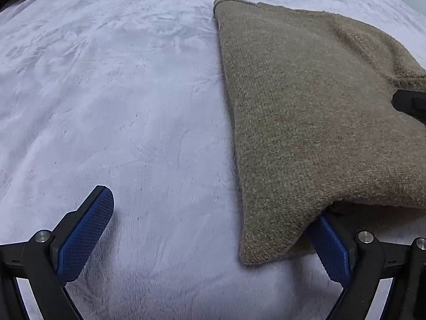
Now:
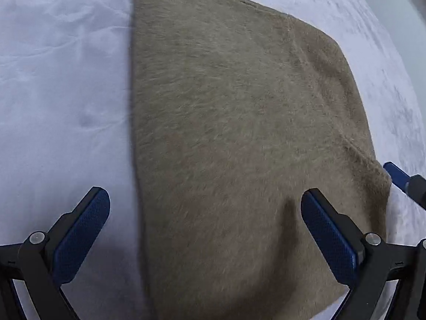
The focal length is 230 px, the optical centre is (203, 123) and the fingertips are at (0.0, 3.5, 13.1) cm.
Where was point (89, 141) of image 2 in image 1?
[191, 89]
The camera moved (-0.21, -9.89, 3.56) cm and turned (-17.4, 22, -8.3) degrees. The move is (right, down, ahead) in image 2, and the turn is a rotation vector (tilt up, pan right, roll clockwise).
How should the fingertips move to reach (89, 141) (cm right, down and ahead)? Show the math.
Same point in image 1: (191, 89)
Lens distortion: large, but it mostly cancels out here
With the camera's turn undone = (191, 89) rotated by (17.4, -22, 8.3) degrees = (101, -6)
Shift in y = -6 - 141 = -147 px
Pixels from centre = -6 - 123 = -129 px
Depth = (focal length · move down - pixels from centre · move ahead) / shift = (230 · (-9.89) - (-129) · 3.56) / (-147) = (-2274.7 - (-459.24)) / (-147) = -1815.46 / (-147) = 12.4 cm
Right of the camera ≈ -6.8 cm
Down from the camera ≈ 1.1 cm
Offset = (right, down, depth) - fingertips = (-6.8, 1.1, 12.4) - (0.0, 3.5, 13.1) = (-6.8, -2.4, -0.7) cm
If I closed now, would that point be between the fingertips? no
